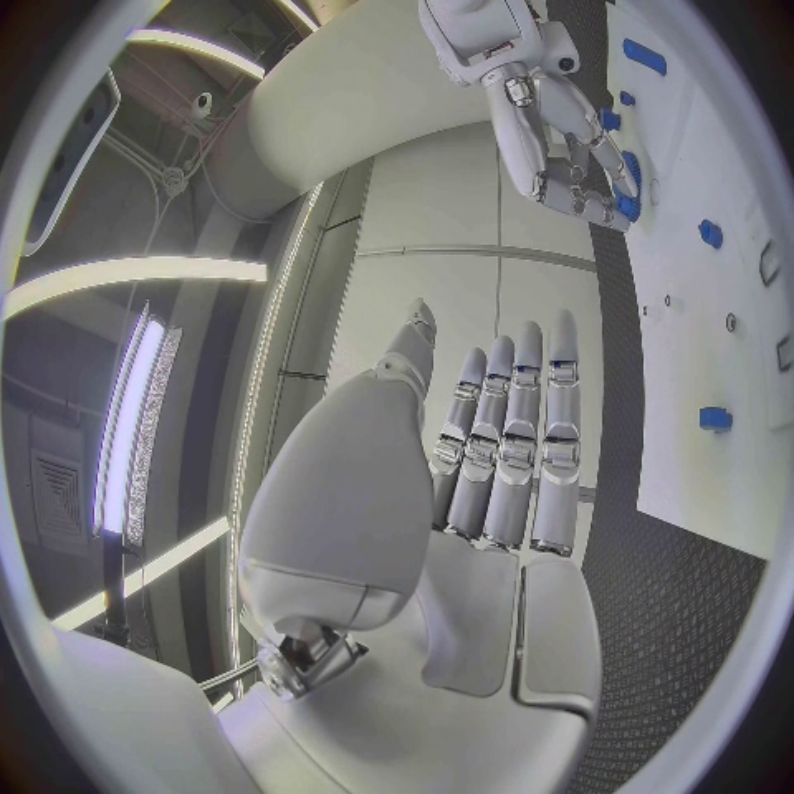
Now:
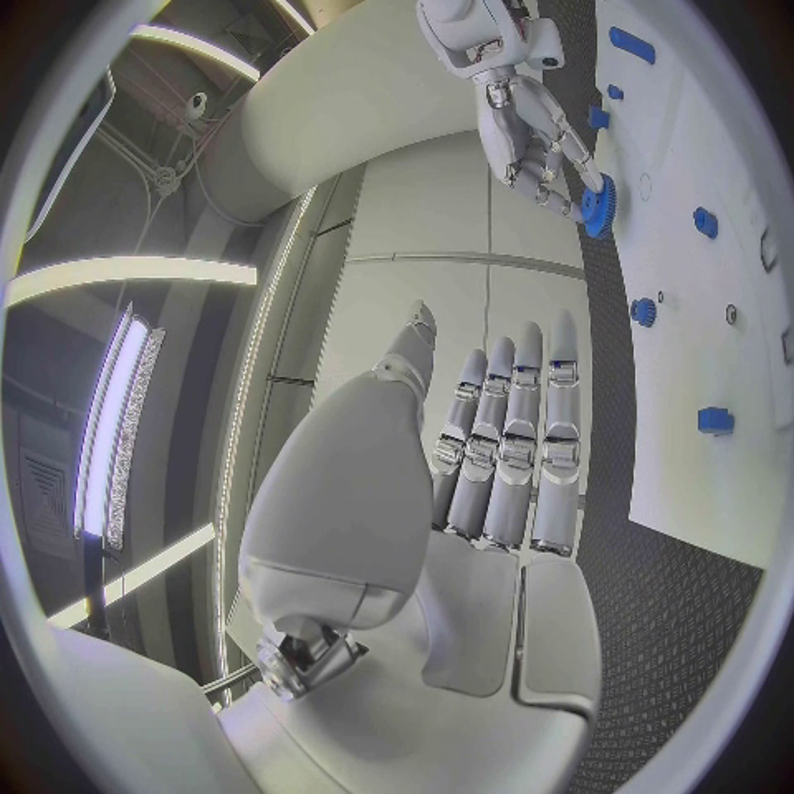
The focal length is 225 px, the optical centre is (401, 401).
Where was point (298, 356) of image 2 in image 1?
[310, 351]
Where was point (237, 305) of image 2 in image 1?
[247, 301]
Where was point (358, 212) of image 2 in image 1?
[366, 207]
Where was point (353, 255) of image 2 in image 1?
[363, 249]
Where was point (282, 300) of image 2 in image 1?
[292, 295]
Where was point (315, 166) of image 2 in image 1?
[322, 162]
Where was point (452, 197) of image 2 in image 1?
[461, 190]
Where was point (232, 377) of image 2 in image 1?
[244, 373]
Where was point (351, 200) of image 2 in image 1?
[359, 195]
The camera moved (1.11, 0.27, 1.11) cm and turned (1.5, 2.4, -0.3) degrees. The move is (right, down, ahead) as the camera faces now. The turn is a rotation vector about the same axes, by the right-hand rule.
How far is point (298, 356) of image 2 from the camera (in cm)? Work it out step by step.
In image 1: (310, 351)
Lens distortion: small
Corrected for the turn = (310, 351) rotated by (-1.5, -2.4, 0.3) degrees = (300, 356)
Parallax in x = 300 - 298 = 2 px, too small to triangulate
Depth ≈ 161.3 cm
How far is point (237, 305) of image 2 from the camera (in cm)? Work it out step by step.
In image 1: (247, 301)
Lens distortion: too large to triangulate
Depth ≈ 131.7 cm
